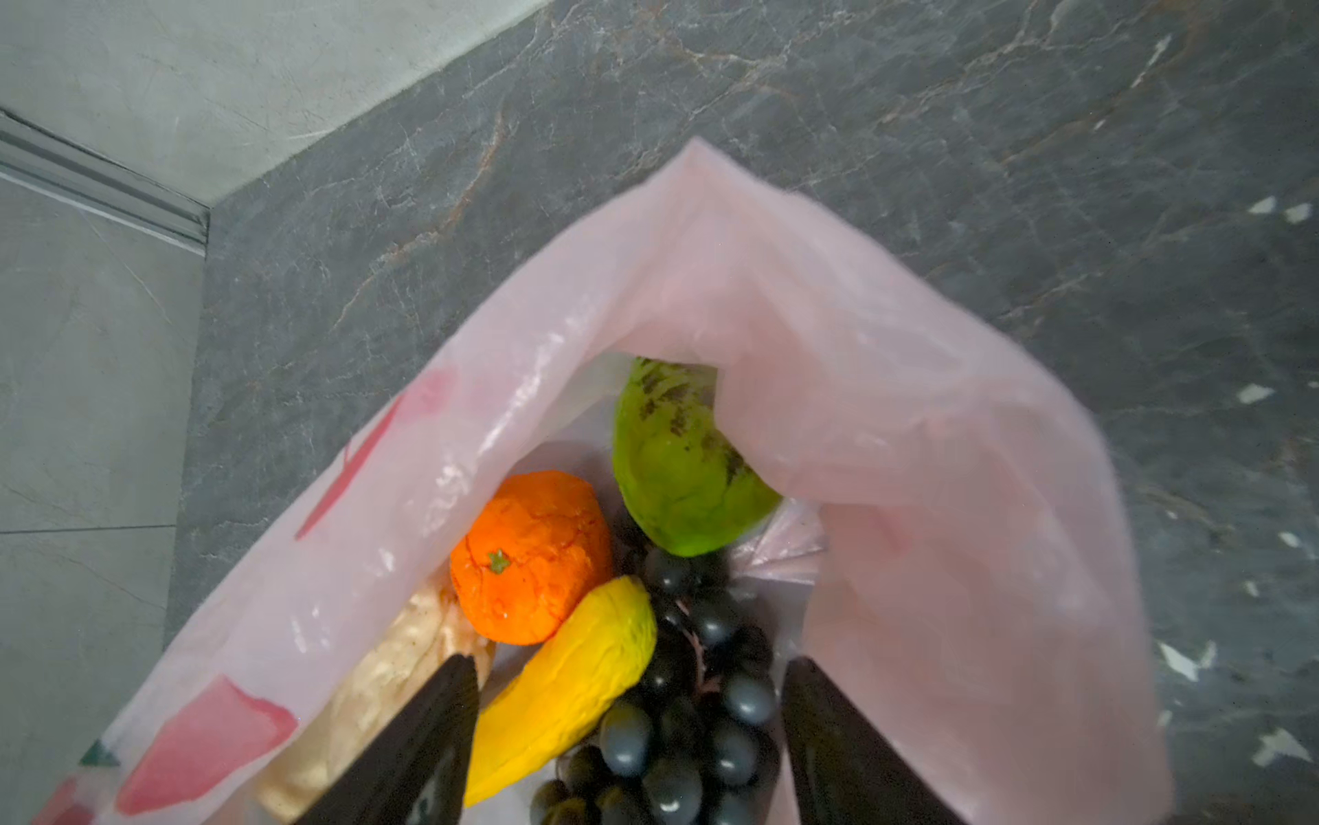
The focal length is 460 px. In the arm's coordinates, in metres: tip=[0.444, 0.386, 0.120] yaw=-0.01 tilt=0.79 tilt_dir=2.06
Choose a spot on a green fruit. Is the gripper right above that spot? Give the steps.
Green fruit: pixel (679, 465)
Spot straight below the gripper: (721, 607)
Error right in the picture: about 0.001 m
Error up in the picture: about 0.043 m
Picture right, in the arm's axes = (cos(yaw), sin(yaw)) = (cos(-0.01), sin(-0.01)) = (1.000, -0.010)
Picture up, in the arm's axes = (-sin(yaw), cos(yaw)) = (0.010, 1.000)
Move = error right * picture right + error up * picture up = 0.001 * (1.000, -0.010) + 0.043 * (0.010, 1.000) = (0.001, 0.043) m
Target = tip + move = (0.444, 0.386) + (0.001, 0.043) = (0.445, 0.429) m
Distance to move = sqrt(0.001^2 + 0.043^2) = 0.043 m
Lined up (within 0.02 m)? 0.043 >= 0.02, so no
